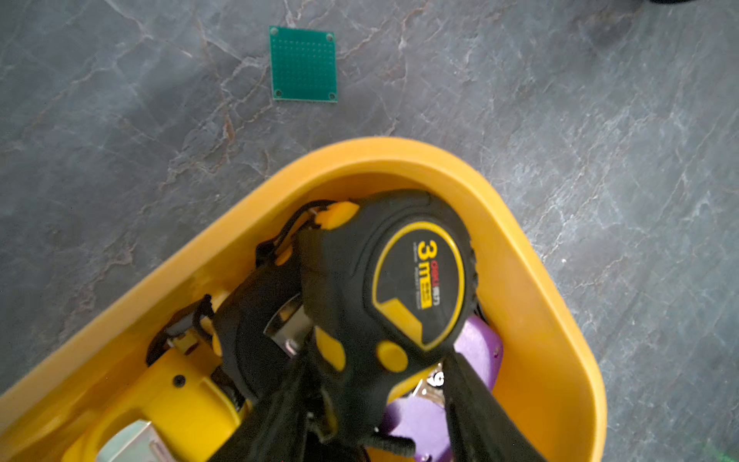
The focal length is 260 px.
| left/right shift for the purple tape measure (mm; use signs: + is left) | -53 |
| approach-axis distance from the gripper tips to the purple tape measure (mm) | 26 |
